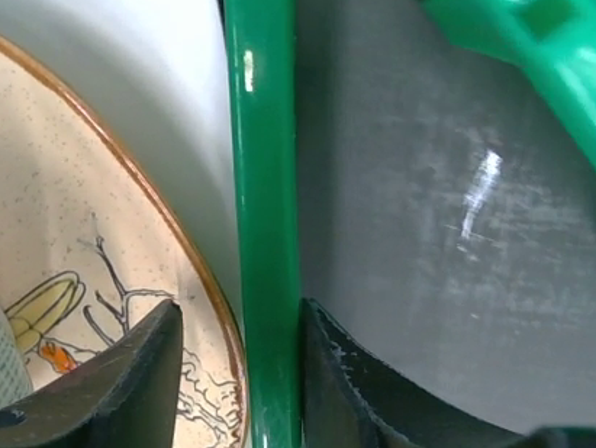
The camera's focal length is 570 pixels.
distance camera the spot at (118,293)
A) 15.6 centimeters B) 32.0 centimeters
A)

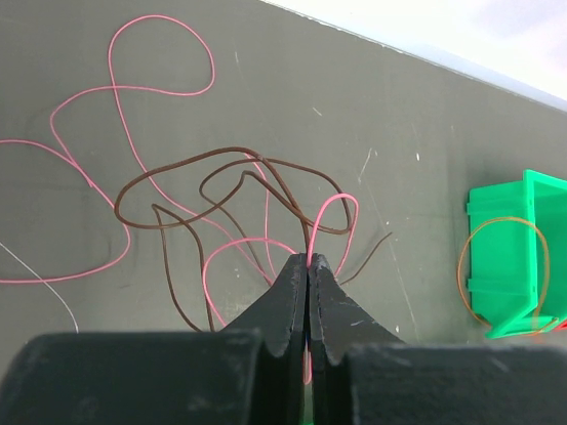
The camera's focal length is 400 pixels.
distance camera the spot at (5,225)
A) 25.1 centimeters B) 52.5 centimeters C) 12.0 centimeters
A)

